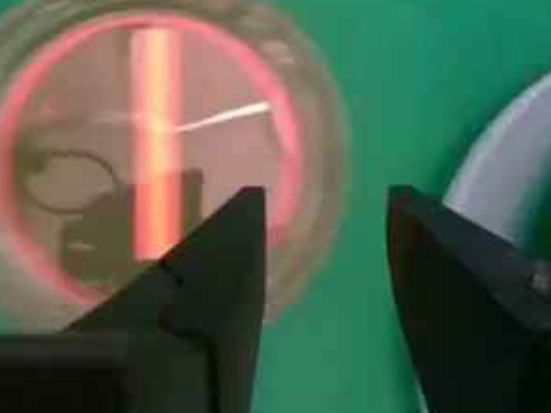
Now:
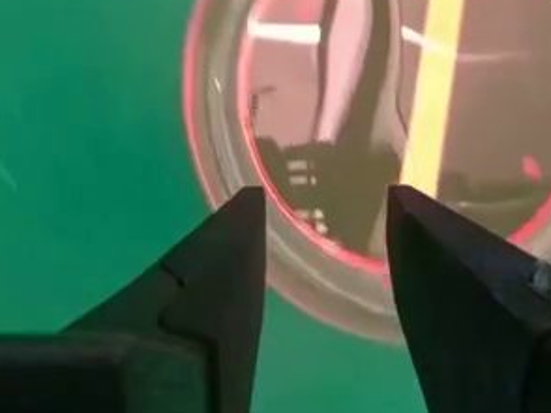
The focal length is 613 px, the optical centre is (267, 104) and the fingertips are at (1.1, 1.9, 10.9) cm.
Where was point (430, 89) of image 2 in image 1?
[158, 160]
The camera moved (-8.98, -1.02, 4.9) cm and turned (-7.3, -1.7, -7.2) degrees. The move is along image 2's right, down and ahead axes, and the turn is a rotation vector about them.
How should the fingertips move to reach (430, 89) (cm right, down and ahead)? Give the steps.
Same point in image 1: (158, 160)
Lens distortion: small
Without the rotation = (158, 160) rotated by (7.3, 1.7, 7.2) degrees = (176, 69)
Disparity in x = 176 - 430 = -254 px
Pixels from centre = 176 - 267 = -91 px
Depth = (focal length × move right - pixels from centre × move ahead) / disparity = (613 × (-8.98) - (-91) × 4.9) / (-254) = (-5504.74 - (-445.9)) / (-254) = -5058.84 / (-254) = 19.9 cm
Right of the camera = (x - centre x) × depth / focal length = (430 - 267) × 19.9 / 613 = 5.3 cm
Down from the camera = (y - centre y) × depth / focal length = (89 - 104) × 19.9 / 613 = -0.5 cm
Offset = (right, down, depth) - fingertips = (5.3, -0.5, 19.9) - (1.1, 1.9, 10.9) = (4.2, -2.4, 9.0) cm
Would the fingertips close on that exact spot? no
